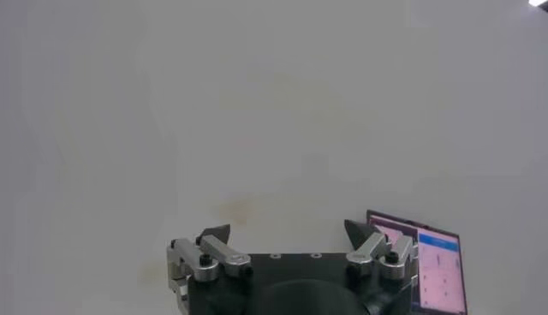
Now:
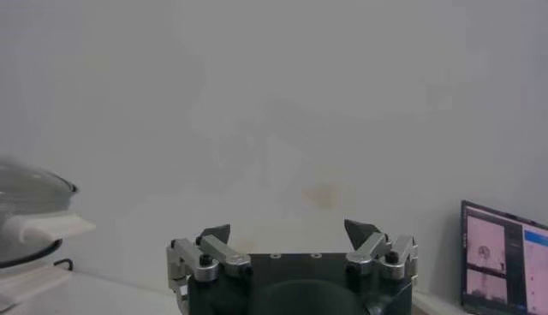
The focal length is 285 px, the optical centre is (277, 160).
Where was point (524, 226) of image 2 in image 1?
[419, 230]
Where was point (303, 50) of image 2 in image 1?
[215, 66]
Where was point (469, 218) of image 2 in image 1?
[374, 225]
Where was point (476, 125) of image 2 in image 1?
[379, 140]
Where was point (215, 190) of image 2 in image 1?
[117, 210]
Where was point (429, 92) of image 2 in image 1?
[337, 109]
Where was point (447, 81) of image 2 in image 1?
[353, 100]
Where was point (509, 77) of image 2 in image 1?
[404, 98]
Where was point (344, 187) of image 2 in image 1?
[257, 201]
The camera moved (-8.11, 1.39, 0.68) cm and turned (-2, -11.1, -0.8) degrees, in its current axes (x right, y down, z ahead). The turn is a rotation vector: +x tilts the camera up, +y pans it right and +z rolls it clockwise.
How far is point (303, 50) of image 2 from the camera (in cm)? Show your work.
Match in image 1: (215, 66)
Lens distortion: small
Corrected for the turn = (215, 66) rotated by (2, 11.1, 0.8) degrees = (272, 57)
Shift in x = 272 − 303 = -31 px
Pixels from centre = 272 − 277 = -5 px
Depth = (focal length × move right − pixels from centre × move ahead) ÷ shift = (285 × (-8.11) − (-5) × 0.68) ÷ (-31) = (-2311.35 − (-3.4)) ÷ (-31) = -2307.95 ÷ (-31) = 74.4 cm
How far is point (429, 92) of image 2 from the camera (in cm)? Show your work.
Match in image 1: (337, 109)
Lens distortion: small
Corrected for the turn = (337, 109) rotated by (2, 11.1, 0.8) degrees = (399, 96)
Shift in x = 399 − 429 = -30 px
Pixels from centre = 399 − 277 = 122 px
Depth = (focal length × move right − pixels from centre × move ahead) ÷ shift = (285 × (-8.11) − 122 × 0.68) ÷ (-30) = (-2311.35 − 82.96) ÷ (-30) = -2394.31 ÷ (-30) = 79.8 cm
